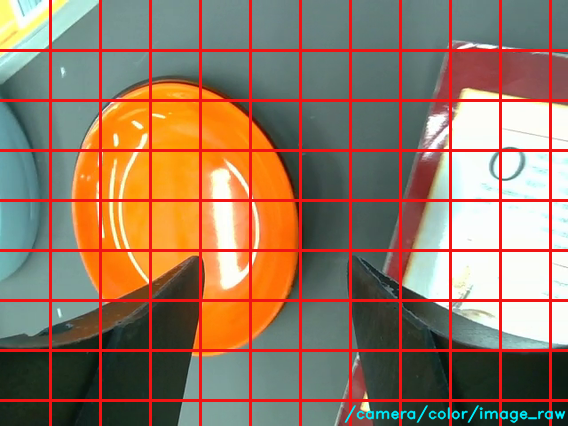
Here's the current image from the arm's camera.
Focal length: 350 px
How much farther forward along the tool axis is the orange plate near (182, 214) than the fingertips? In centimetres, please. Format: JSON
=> {"result_cm": 5.3}
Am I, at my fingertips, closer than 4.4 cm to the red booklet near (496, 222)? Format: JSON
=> {"result": false}
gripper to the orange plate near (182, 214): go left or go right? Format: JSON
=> {"result": "left"}
